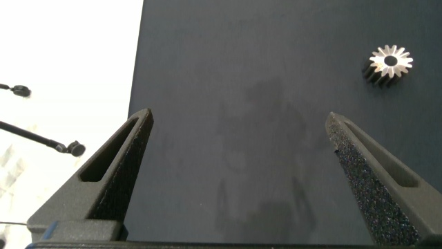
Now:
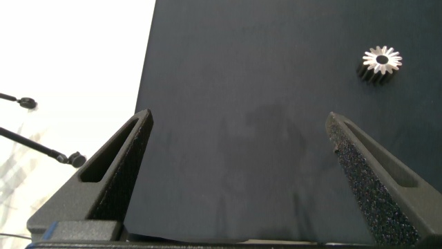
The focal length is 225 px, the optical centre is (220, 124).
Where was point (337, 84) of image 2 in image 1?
[341, 86]
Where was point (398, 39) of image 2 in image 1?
[409, 34]
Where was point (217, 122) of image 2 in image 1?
[214, 126]
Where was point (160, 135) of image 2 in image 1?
[155, 140]
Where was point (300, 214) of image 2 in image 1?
[299, 225]
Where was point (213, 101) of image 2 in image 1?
[210, 103]
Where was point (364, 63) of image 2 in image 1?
[371, 64]
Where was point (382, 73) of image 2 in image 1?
[390, 76]
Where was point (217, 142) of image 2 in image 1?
[215, 148]
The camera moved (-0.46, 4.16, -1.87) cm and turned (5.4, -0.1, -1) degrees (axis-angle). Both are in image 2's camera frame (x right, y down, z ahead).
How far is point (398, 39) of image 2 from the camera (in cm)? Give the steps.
Same point in image 1: (409, 34)
Lens distortion: small
Without the rotation = (409, 34) rotated by (-5.4, 0.1, 1) degrees = (405, 61)
Disparity in y = 61 - 39 = 22 px
Pixels from centre = 61 - 124 = -63 px
Depth = (focal length * move down - pixels from centre * move ahead) / disparity = (225 * 4.16 - (-63) * (-1.87)) / 22 = (936 - 117.81) / 22 = 818.19 / 22 = 37.2 cm
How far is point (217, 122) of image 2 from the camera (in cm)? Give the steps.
Same point in image 1: (214, 126)
Lens distortion: small
Without the rotation = (214, 126) rotated by (-5.4, 0.1, 1) degrees = (214, 147)
Disparity in y = 147 - 122 = 25 px
Pixels from centre = 147 - 124 = 23 px
Depth = (focal length * move down - pixels from centre * move ahead) / disparity = (225 * 4.16 - 23 * (-1.87)) / 25 = (936 - (-43.01)) / 25 = 979.01 / 25 = 39.2 cm
